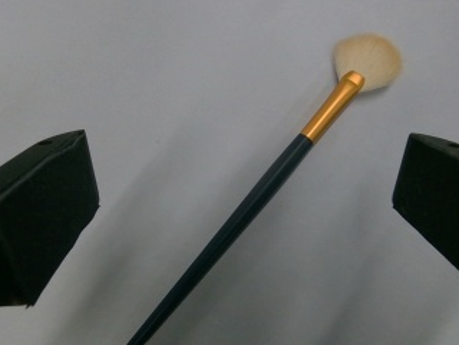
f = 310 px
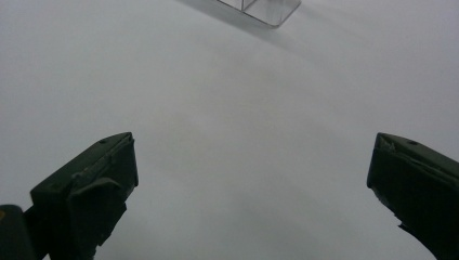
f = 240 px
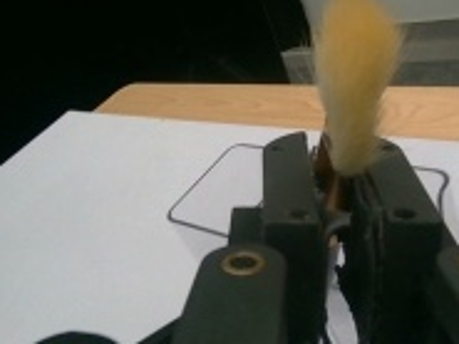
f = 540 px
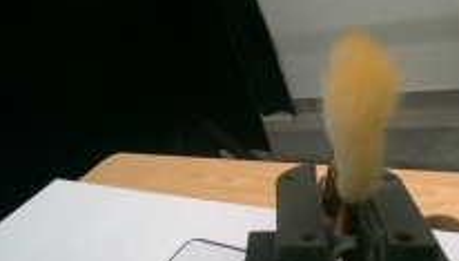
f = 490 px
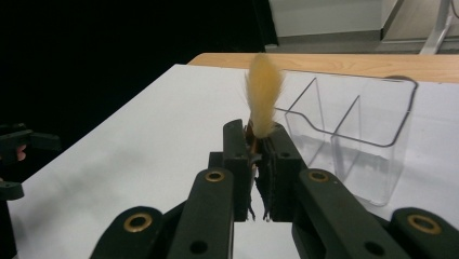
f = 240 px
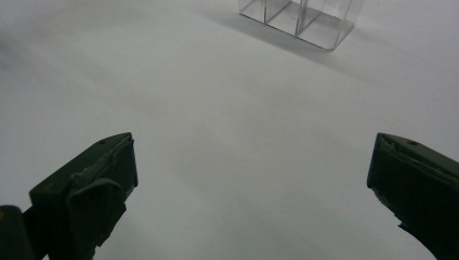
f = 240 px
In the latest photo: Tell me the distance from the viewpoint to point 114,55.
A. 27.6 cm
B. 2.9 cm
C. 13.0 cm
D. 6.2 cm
A
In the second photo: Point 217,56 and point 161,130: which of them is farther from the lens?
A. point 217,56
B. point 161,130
A
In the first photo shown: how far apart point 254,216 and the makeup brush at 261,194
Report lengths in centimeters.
1.0 cm
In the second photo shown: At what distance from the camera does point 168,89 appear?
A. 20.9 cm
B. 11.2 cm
A
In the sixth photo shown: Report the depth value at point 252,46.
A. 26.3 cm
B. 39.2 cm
A
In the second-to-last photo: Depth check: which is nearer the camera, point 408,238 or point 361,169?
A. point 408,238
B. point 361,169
A
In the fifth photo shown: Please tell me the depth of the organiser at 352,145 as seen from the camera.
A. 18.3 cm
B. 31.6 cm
A
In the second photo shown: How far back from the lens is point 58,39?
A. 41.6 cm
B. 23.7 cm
B
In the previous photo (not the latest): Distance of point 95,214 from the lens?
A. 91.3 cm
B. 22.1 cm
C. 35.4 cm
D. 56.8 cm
C
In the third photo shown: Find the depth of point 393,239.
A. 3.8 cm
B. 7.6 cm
B
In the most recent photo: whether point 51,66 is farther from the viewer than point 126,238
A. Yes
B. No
A
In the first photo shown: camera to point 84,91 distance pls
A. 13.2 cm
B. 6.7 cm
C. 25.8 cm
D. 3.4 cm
A
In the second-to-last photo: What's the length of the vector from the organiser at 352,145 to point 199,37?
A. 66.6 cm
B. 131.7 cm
B
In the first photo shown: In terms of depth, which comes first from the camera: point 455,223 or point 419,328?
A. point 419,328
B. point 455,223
B
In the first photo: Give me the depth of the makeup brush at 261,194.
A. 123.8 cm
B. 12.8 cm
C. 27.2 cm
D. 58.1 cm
B
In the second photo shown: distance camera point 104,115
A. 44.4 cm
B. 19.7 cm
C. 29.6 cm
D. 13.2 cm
B
